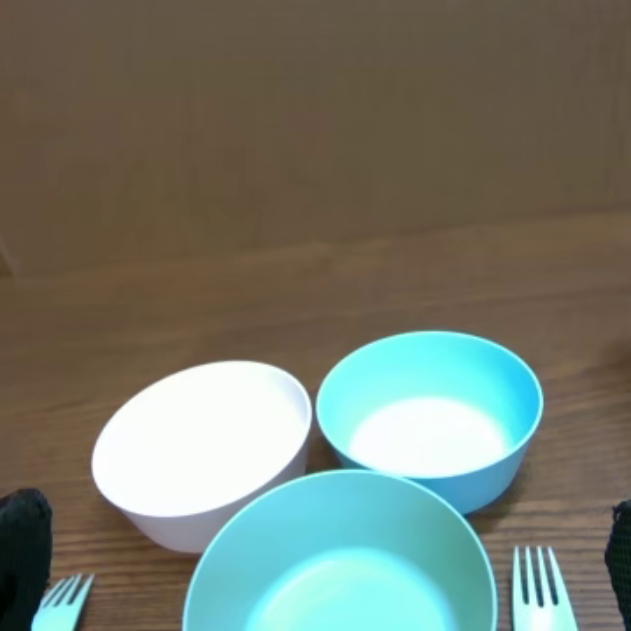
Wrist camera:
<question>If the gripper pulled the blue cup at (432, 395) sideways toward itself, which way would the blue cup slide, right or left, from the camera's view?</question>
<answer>left</answer>
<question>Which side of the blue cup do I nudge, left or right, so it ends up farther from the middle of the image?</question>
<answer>left</answer>
